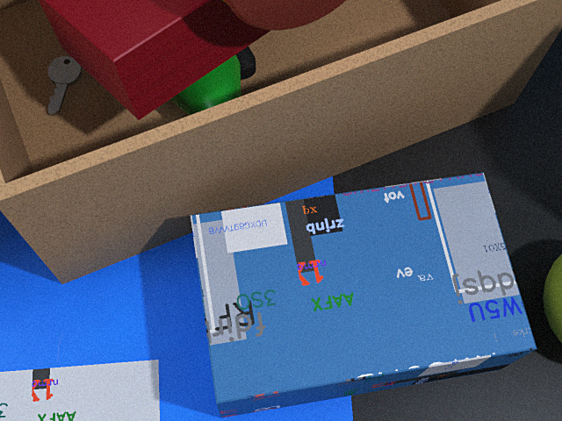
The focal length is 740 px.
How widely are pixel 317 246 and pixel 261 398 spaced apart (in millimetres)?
79

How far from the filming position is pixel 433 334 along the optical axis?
356 mm

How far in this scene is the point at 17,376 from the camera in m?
0.399

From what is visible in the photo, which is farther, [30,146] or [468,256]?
[30,146]

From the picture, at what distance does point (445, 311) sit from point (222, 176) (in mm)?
131

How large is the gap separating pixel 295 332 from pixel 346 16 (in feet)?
0.775

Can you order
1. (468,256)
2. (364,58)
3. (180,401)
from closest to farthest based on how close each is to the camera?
1. (364,58)
2. (468,256)
3. (180,401)

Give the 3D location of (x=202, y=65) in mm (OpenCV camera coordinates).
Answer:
(-42, -78, 397)

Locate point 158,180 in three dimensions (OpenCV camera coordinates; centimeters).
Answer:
(-5.9, -1.5, 35.5)

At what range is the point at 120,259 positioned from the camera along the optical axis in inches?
16.65

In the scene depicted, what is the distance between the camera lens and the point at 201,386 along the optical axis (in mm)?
401

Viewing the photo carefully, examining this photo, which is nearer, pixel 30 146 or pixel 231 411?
pixel 231 411

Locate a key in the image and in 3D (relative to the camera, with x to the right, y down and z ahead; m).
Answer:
[62,80], at (-0.136, -0.081, 0.462)

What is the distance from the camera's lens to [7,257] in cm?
42.4

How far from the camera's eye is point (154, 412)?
0.394 metres

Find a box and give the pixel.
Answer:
(356,293)

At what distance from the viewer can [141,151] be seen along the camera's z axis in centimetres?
32.3

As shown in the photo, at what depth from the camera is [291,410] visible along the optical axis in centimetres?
39.8

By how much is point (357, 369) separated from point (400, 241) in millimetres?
69
